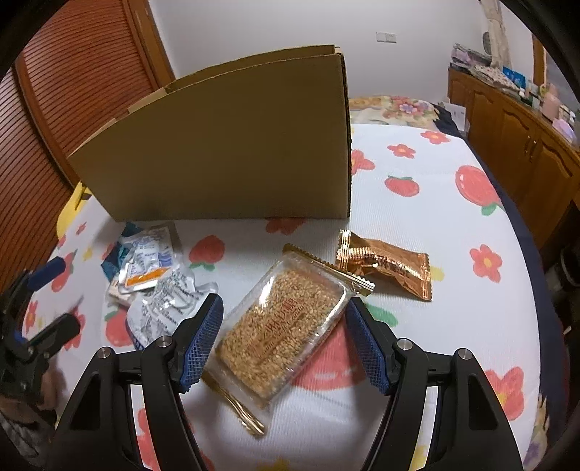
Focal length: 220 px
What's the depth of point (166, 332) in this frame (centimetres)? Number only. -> 12.5
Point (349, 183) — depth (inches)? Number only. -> 5.7
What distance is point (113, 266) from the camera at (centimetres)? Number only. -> 18.5
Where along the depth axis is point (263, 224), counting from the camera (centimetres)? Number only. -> 18.8
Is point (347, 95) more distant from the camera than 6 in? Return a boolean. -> false
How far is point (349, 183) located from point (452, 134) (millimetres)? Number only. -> 1031
